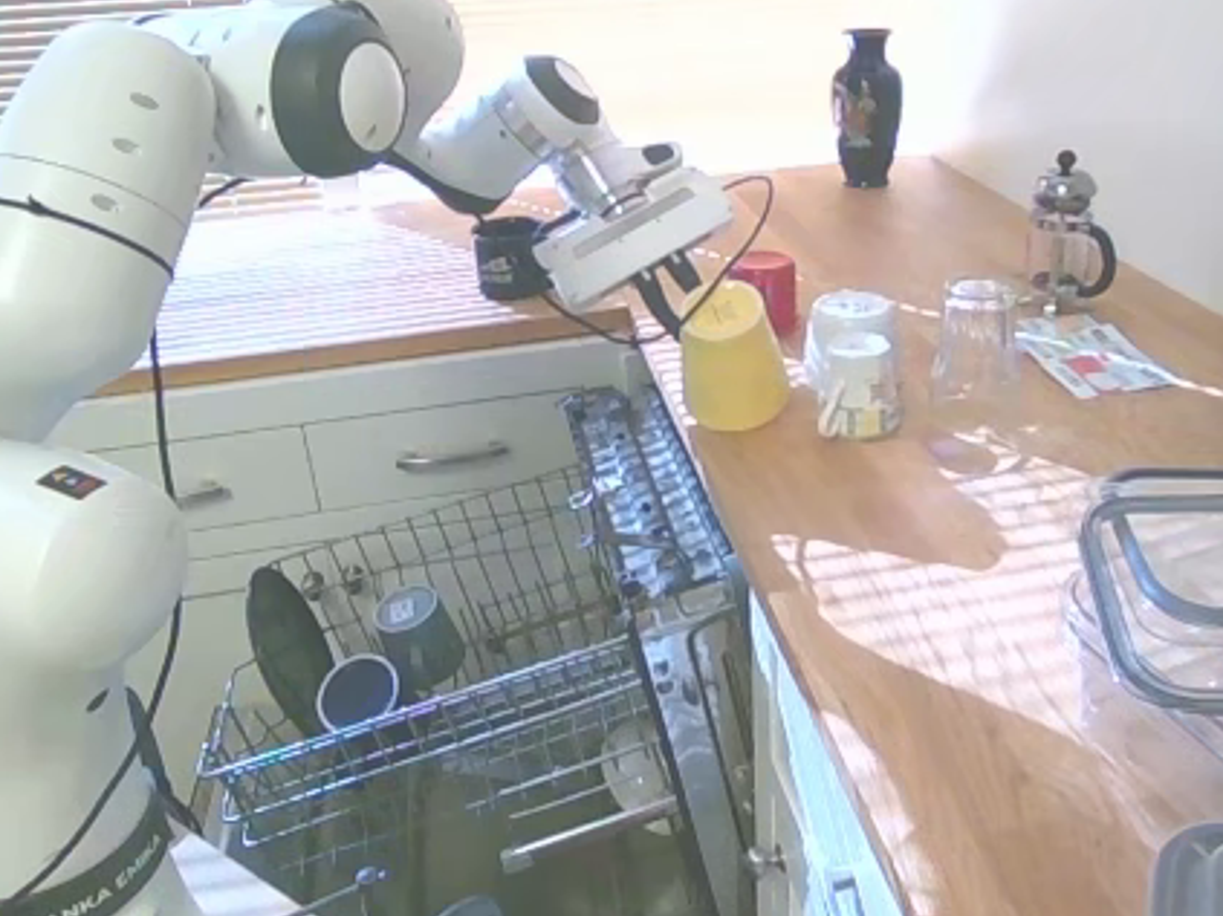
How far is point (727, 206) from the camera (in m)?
1.158
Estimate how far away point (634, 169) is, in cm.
113.9
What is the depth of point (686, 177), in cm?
116.1
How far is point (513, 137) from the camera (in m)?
1.068
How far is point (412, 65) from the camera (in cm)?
84.8
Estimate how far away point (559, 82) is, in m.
1.064
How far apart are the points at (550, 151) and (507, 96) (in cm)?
6.6
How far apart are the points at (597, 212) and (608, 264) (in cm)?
5.9
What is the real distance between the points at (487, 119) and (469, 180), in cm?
6.0
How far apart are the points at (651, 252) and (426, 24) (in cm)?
36.4
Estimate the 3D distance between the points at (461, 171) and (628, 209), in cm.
17.4
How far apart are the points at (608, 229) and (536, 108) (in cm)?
15.0
